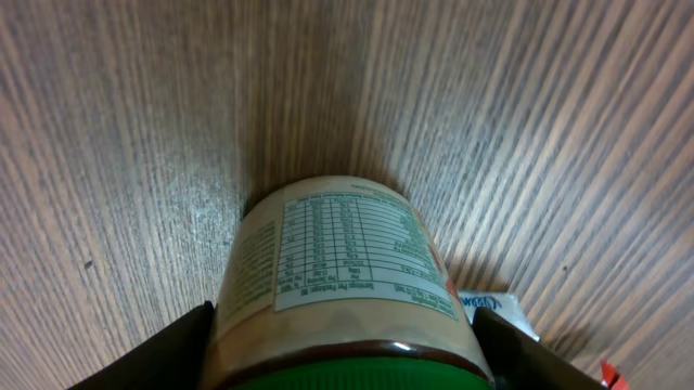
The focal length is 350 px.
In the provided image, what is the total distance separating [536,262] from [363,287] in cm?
10.3

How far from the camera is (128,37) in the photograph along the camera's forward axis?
0.083 m

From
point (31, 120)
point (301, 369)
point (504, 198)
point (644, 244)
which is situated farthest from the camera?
point (644, 244)

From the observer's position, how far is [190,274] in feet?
0.422

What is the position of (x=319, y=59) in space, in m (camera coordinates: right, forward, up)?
(-0.006, 0.090, 0.035)

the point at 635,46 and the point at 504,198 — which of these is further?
the point at 504,198

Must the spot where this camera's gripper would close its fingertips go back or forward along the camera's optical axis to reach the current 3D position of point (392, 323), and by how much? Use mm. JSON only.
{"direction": "back", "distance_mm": 29}

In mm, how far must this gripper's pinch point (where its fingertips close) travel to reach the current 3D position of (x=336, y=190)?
37

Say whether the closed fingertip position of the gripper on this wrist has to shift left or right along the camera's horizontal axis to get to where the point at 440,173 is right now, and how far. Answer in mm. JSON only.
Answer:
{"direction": "right", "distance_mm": 32}

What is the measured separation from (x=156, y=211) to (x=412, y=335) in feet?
0.291

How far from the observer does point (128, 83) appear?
8.9 cm

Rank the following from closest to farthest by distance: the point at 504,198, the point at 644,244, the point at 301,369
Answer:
1. the point at 301,369
2. the point at 504,198
3. the point at 644,244

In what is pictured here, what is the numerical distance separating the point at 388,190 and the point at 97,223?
0.310 ft

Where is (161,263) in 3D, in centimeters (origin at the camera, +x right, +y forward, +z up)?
(-6.5, 12.4, -2.5)

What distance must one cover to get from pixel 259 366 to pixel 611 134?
123 mm

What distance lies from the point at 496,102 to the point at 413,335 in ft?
0.234

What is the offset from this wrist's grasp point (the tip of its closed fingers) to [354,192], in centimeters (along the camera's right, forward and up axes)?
(0.3, 0.6, 3.5)

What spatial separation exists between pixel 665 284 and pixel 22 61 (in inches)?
9.77

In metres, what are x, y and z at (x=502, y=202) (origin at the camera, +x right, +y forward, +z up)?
(0.056, 0.123, -0.003)

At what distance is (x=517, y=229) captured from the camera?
131 mm

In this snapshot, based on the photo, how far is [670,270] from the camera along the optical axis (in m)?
0.154

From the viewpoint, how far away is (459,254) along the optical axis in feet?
0.444

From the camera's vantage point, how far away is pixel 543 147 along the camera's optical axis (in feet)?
0.366

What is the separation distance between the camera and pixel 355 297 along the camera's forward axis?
69 mm

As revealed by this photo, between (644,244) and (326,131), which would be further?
(644,244)

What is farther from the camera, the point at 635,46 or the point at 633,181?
the point at 633,181

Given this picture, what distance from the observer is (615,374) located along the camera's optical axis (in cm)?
16.7
